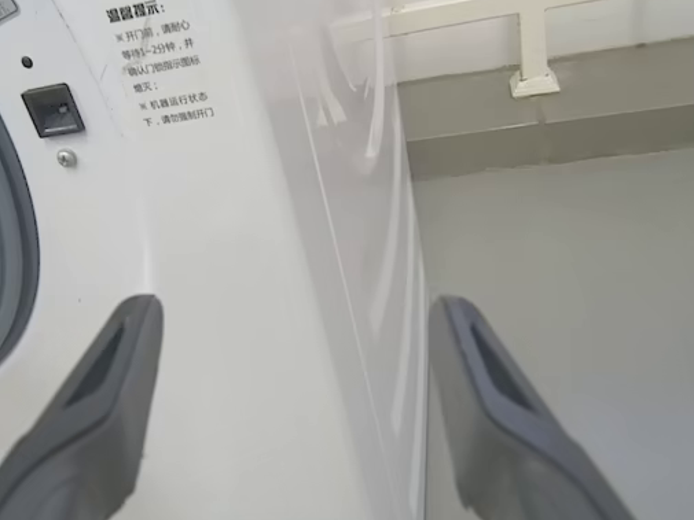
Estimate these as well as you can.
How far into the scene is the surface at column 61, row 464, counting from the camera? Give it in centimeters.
Around 7.0 centimeters.

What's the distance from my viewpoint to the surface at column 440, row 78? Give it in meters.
It's about 1.103 meters away.

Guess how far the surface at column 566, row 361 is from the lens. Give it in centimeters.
Depth: 70.6 centimeters.

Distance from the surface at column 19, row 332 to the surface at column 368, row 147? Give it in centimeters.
Best guess: 24.5 centimeters.

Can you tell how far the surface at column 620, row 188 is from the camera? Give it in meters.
0.926 meters.

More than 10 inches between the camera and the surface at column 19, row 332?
yes

